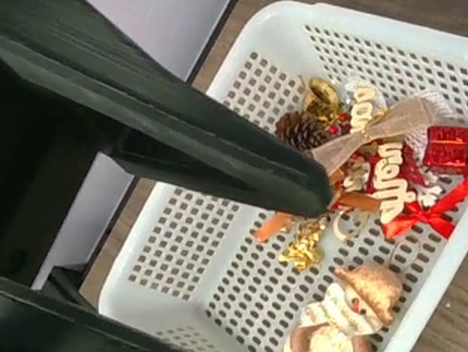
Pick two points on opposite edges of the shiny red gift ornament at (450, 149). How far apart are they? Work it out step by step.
Real size: about 3.8 cm
Edge pixels: (450, 126), (450, 174)
Size in the image = 174 - 126 = 48 px
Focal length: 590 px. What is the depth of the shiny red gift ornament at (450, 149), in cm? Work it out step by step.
Depth = focal length * real size / size in the image = 590 * 3.8 / 48 = 46.7 cm
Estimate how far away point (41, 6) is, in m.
0.107
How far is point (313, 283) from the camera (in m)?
0.538
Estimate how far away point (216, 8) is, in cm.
78.8
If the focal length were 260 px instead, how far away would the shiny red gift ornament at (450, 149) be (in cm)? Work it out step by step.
Depth = focal length * real size / size in the image = 260 * 3.8 / 48 = 20.6 cm
